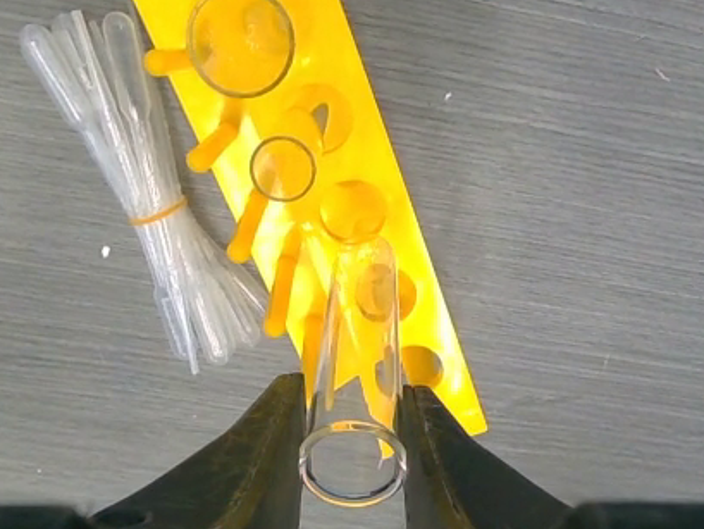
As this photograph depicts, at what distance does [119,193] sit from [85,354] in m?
0.096

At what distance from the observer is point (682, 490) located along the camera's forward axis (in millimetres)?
378

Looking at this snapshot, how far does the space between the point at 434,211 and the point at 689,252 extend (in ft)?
0.425

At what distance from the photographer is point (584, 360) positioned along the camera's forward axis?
34.7cm

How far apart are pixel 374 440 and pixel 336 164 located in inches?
4.75

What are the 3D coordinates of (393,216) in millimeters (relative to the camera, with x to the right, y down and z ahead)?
(14, -16, 230)

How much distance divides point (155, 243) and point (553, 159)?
18.3 centimetres

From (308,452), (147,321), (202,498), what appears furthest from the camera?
(147,321)

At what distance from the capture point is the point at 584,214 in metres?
0.322

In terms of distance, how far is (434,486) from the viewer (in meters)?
0.086

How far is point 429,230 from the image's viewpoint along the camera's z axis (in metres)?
0.322

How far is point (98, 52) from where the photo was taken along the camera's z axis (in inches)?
10.70

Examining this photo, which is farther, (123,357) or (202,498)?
(123,357)

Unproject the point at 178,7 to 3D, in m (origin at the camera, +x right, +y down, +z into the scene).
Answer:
(-0.068, -0.101, 0.274)

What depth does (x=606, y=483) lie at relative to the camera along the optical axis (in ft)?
1.228

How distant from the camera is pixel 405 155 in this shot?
1.014ft

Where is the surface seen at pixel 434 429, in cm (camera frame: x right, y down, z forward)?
(1.4, 2.7, 11.0)

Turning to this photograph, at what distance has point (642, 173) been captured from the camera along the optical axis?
1.037 ft

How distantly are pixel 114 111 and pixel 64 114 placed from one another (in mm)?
19

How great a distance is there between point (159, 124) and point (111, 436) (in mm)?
168

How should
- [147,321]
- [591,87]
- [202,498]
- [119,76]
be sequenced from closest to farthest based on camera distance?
1. [202,498]
2. [119,76]
3. [591,87]
4. [147,321]

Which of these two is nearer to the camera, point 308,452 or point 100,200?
point 308,452

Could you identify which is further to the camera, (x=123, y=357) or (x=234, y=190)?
(x=123, y=357)
